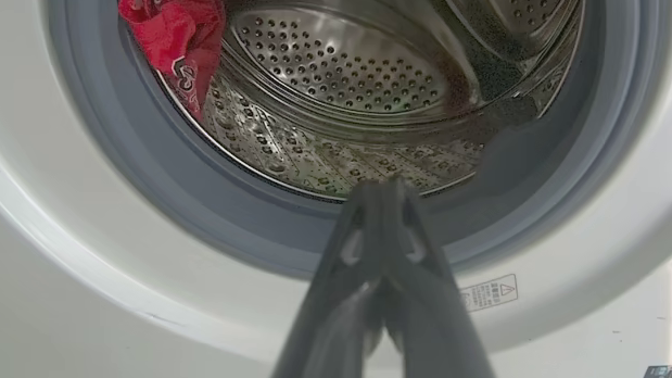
pixel [383, 35]/pixel [242, 351] farther from lens:
Pixel [383, 35].
pixel [224, 365]/pixel [492, 218] farther from lens:
Pixel [224, 365].
estimated depth of pixel [393, 113]:
73.9 cm.
pixel [274, 104] distance from lens:
71.7 cm.
depth to pixel [443, 111]:
73.0 cm.
estimated 3D distance, pixel [443, 111] to pixel [274, 104]:
23.0 cm.
